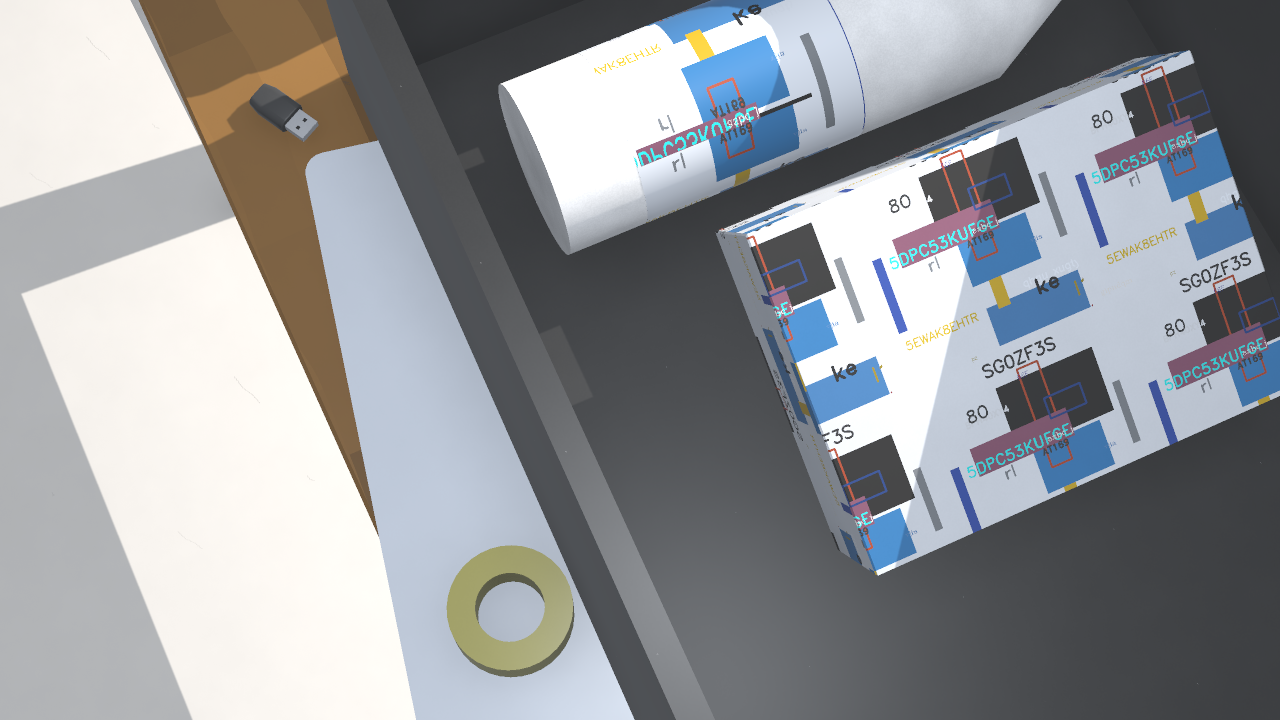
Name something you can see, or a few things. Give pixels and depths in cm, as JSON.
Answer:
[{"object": "box", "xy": [1011, 309], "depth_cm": 83.0}]

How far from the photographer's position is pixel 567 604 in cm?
86.2

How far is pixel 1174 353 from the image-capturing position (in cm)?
84.7

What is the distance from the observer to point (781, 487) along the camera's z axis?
2.946 feet

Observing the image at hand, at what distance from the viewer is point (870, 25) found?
2.896 ft

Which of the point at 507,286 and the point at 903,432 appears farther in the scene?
the point at 903,432

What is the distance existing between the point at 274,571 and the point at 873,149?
0.761 metres

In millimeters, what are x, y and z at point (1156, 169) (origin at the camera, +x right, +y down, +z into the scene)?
(230, -85, 837)

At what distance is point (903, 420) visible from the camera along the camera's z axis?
2.709 feet

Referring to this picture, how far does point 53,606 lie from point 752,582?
0.831 m

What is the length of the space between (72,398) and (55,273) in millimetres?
115

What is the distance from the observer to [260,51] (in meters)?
0.976

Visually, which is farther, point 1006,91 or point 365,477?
point 1006,91

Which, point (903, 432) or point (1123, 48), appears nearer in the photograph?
point (903, 432)

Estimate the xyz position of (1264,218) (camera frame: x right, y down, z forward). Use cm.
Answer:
(31.2, -7.1, 93.8)

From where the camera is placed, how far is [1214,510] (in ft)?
2.937

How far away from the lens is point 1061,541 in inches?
35.04

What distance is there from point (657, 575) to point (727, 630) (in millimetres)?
42
